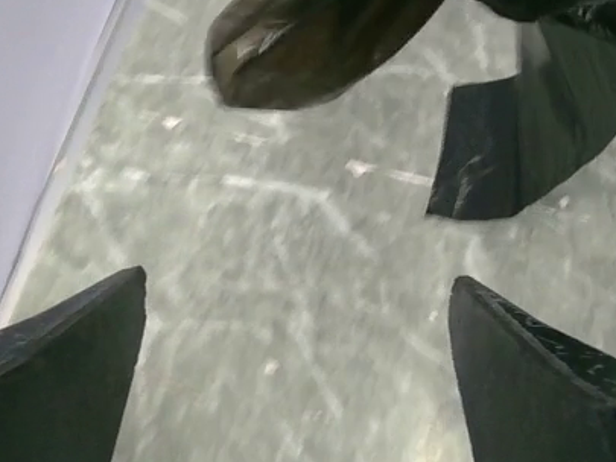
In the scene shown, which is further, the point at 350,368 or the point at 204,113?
the point at 204,113

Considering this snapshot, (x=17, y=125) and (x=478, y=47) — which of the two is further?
(x=17, y=125)

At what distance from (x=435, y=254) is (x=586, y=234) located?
0.358ft

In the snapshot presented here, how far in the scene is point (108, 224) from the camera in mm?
567

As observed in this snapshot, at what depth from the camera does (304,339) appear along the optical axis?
1.562 feet

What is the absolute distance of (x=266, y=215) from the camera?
0.514 m

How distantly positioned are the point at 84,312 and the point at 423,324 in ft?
1.187

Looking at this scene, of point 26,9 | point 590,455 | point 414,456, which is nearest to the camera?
point 590,455

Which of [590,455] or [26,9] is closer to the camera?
[590,455]

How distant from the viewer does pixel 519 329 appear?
10.6 cm

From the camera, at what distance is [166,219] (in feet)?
1.796

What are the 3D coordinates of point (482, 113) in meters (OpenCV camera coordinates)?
(0.140, -0.094, 0.472)

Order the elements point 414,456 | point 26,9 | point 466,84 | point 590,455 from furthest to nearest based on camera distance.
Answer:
point 26,9
point 466,84
point 414,456
point 590,455

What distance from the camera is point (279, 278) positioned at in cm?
49.6

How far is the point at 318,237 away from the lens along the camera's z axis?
0.493m

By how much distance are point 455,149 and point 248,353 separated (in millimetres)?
234

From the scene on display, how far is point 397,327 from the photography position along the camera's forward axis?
0.454m

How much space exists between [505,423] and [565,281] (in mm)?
349

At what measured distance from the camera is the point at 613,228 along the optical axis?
42.0 centimetres

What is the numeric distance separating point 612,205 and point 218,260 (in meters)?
0.315

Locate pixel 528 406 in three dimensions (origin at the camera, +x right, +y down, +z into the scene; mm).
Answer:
(35, 28, 95)

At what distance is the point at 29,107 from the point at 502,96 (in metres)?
0.449

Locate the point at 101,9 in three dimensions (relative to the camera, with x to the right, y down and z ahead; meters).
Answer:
(-0.225, -0.241, 0.643)
